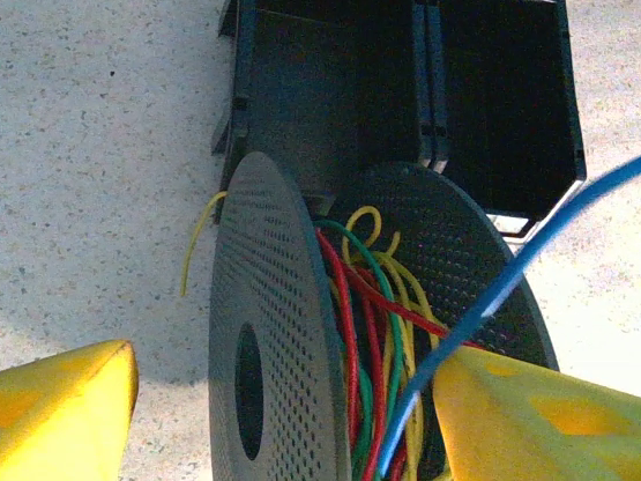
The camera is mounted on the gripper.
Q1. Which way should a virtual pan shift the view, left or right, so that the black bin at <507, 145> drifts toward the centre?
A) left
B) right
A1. B

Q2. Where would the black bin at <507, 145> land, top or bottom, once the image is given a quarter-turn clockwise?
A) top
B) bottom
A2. B

